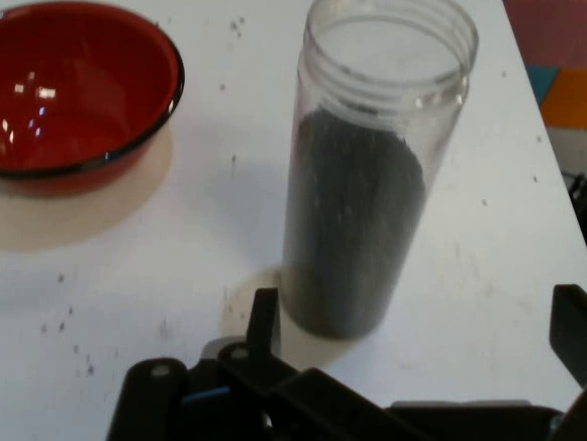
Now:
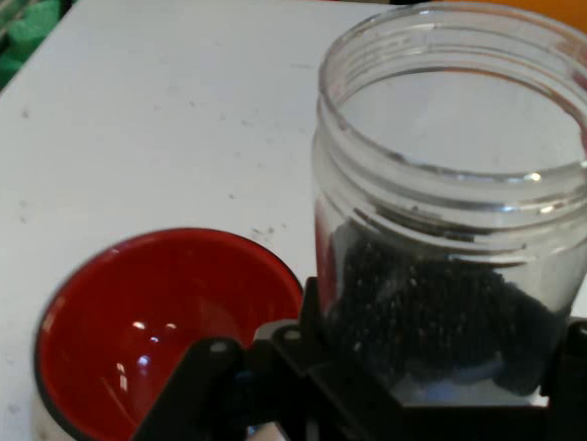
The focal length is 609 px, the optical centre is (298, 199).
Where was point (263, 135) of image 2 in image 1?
out of view
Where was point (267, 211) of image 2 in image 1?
[154, 10]
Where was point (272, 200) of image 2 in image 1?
[159, 0]
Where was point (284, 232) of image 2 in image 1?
[171, 27]
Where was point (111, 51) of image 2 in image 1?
out of view
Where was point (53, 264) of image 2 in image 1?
out of view
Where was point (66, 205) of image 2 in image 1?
out of view
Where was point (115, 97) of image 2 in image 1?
out of view
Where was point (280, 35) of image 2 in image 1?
out of view
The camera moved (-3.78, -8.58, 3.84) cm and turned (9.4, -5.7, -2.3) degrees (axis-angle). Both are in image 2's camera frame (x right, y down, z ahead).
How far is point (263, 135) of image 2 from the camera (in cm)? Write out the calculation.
Match in image 1: out of view, so can't triangulate
Depth by eye ≈ 58.7 cm
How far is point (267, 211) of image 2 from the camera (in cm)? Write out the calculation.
Match in image 1: (154, 10)
Lens distortion: small
Corrected for the turn = (154, 10) rotated by (-9.4, 5.7, 2.3) degrees = (226, 113)
Shift in y = 113 − 211 = -98 px
Pixels from centre = 113 − 199 = -86 px
Depth = (focal length × move down − pixels from centre × move ahead) / shift = (609 × (-8.58) − (-86) × 3.84) / (-98) = (-5225.22 − (-330.24)) / (-98) = -4894.98 / (-98) = 49.9 cm
